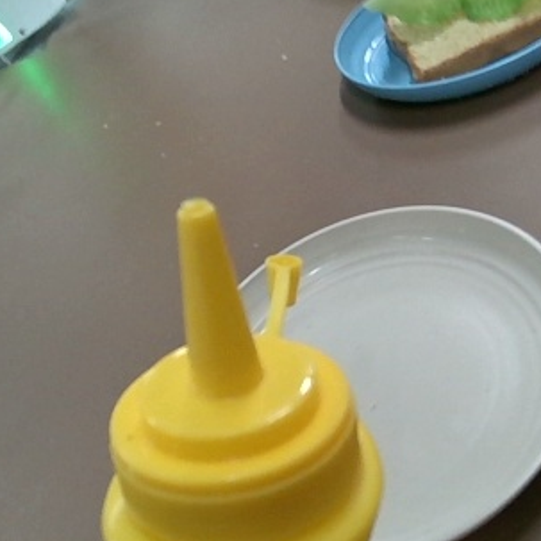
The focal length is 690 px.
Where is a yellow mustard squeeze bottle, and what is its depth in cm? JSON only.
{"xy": [238, 504], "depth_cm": 9.5}
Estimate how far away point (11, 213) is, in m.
0.625
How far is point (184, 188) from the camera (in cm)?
53.1
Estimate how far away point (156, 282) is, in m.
0.463
